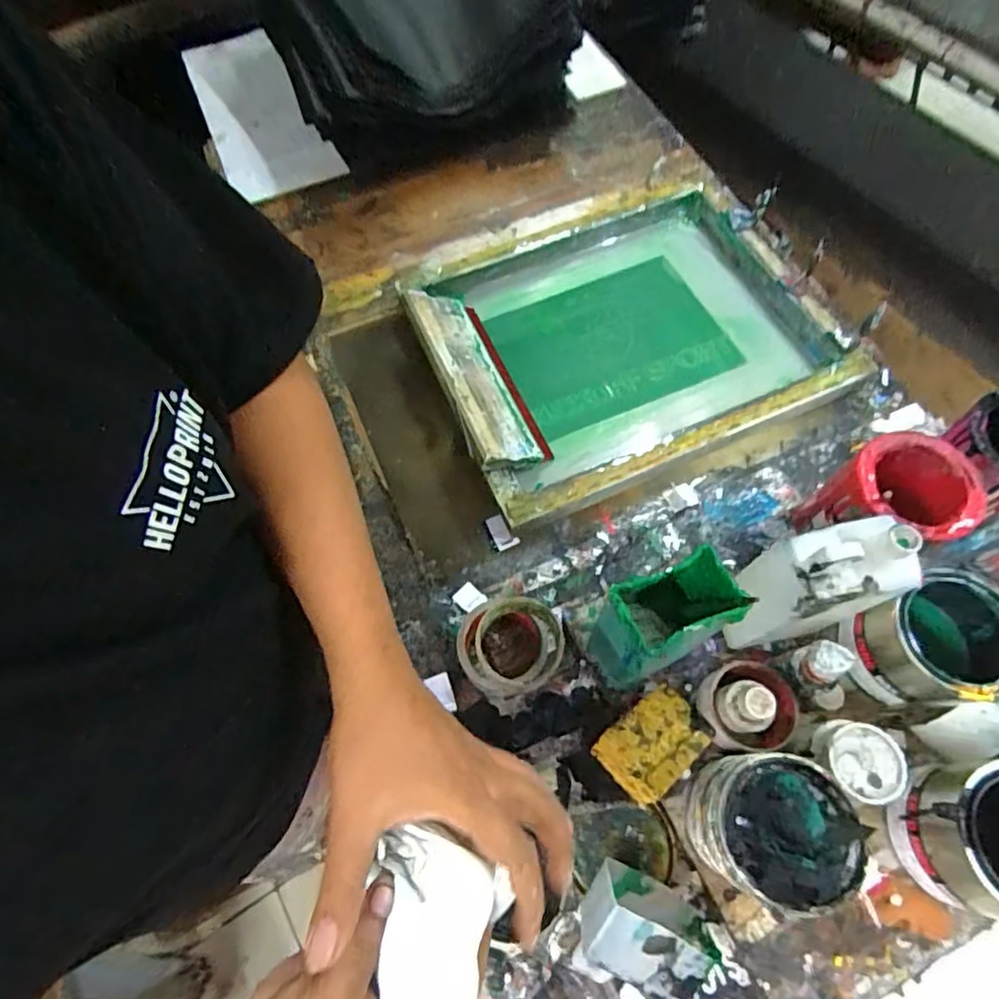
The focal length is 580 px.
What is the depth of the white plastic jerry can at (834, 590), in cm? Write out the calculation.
Endpoints: (724, 628), (921, 565)
True size: about 19.0 cm
Size in the image = sqrt((921 - 724)^2 + (628 - 565)^2) = 207 px
Depth = focal length * true size / size in the image = 580 * 19.0 / 207 = 53.2 cm
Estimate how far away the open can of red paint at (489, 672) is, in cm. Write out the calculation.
Endpoints: (456, 648), (564, 648)
True size: about 11.1 cm
Size in the image = 564 - 456 = 108 px
Depth = focal length * true size / size in the image = 580 * 11.1 / 108 = 59.6 cm
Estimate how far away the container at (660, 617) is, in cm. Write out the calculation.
Endpoints: (588, 656), (729, 571)
True size: about 15.3 cm
Size in the image = sqrt((729 - 588)^2 + (656 - 571)^2) = 165 px
Depth = focal length * true size / size in the image = 580 * 15.3 / 165 = 53.8 cm
